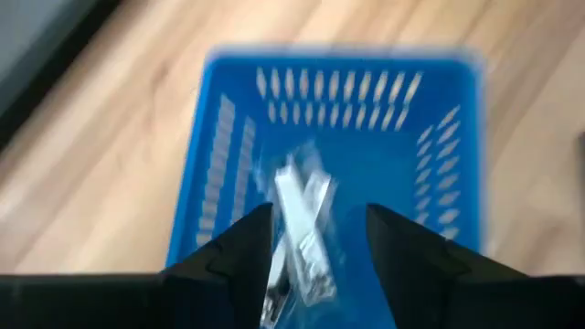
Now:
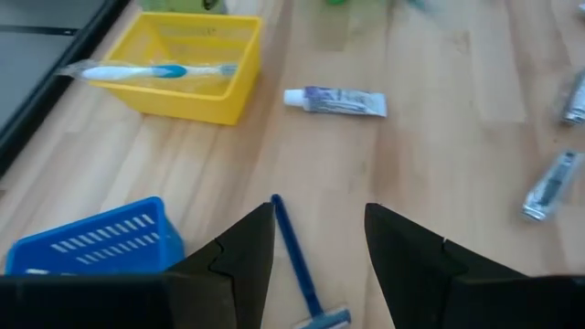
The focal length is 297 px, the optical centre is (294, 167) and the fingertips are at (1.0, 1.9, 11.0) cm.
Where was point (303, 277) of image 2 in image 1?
out of view
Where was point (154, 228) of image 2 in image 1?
[401, 106]
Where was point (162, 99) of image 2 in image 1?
out of view
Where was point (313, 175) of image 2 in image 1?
out of view
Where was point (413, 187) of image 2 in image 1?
out of view
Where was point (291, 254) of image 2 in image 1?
out of view
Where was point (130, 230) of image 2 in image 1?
[368, 93]
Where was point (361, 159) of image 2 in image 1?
out of view
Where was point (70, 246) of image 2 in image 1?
[276, 86]
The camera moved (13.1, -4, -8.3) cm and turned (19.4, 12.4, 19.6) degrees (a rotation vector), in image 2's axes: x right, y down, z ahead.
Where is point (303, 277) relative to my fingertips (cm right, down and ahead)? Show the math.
Match in image 1: out of view, so can't triangulate
Depth: about 22.3 cm
Right of the camera = (x - centre x) * depth / focal length = (303 - 294) * 22.3 / 297 = 0.7 cm
Down from the camera = (y - centre y) * depth / focal length = (277 - 167) * 22.3 / 297 = 8.3 cm
From the fingertips = (right, down, depth) - fingertips = (0.7, 8.3, 22.3) - (1.0, 1.9, 11.0) = (-0.3, 6.4, 11.3) cm
Between the fingers? no
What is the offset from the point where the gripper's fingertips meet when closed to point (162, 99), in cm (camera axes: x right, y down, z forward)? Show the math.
Match in image 1: out of view, so can't triangulate
Depth: about 28.6 cm
Right of the camera: about -12.9 cm
Down from the camera: about -6.6 cm
From the fingertips = (right, down, depth) - fingertips = (-12.9, -6.6, 28.6) - (1.0, 1.9, 11.0) = (-13.9, -8.5, 17.6) cm
Between the fingers? no
